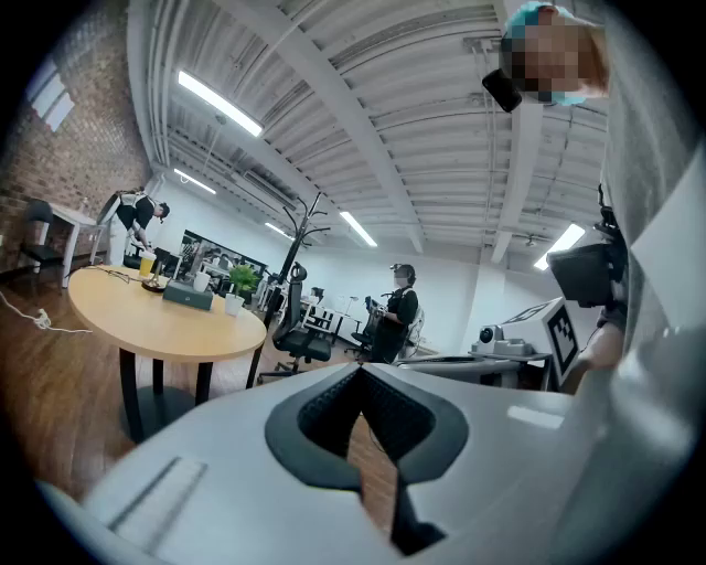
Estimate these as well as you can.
Query: In this picture, how far from the camera is the surface at (491, 245), in cm? A rough figure will do. Spell it out.
Result: two hundred eighty-nine centimetres
Query: Determine whether the surface at (357, 279) is located at a distance greater than 600 centimetres from the camera. (yes/no)
Result: no
Query: Which is nearer in depth, the surface at (356, 156) or the surface at (280, 333)?
Result: the surface at (280, 333)
